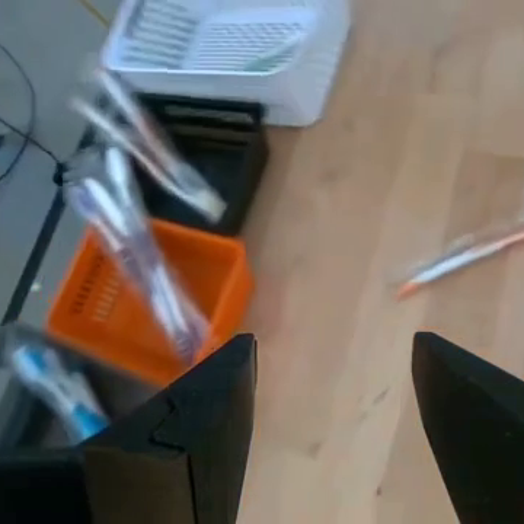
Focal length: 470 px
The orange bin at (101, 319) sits 357 mm from the gripper's fingertips.
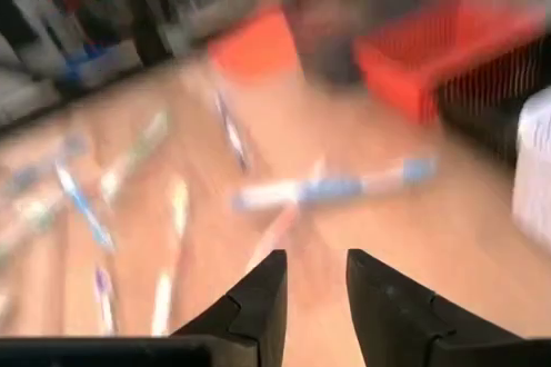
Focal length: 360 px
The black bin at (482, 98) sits 334 mm from the gripper's fingertips.
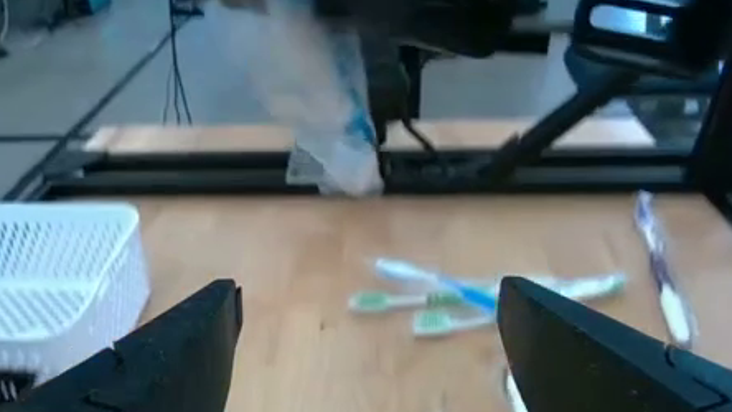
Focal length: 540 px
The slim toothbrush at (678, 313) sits 414 mm from the gripper's fingertips.
